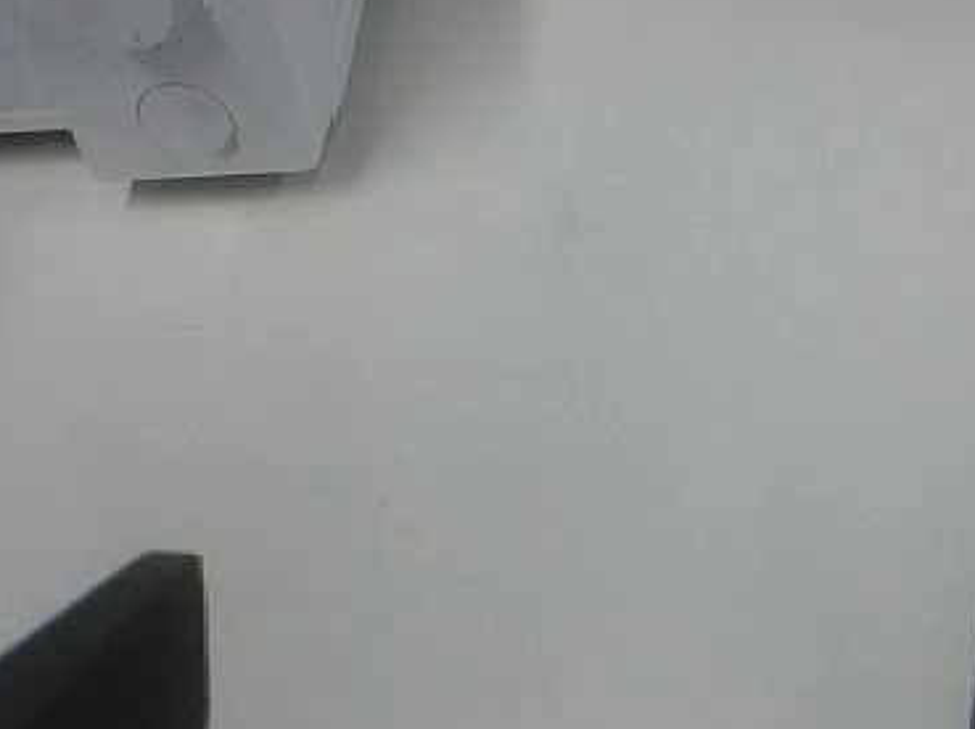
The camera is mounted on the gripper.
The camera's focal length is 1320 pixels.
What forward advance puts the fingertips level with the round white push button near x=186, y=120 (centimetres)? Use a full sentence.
Projected onto the approach axis, the distance from the fingertips to the round white push button near x=186, y=120 comes to 40.3 centimetres.
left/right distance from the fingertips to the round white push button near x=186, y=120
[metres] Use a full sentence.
The sideways correction needed to align the end effector with the round white push button near x=186, y=120 is 0.153 metres left.
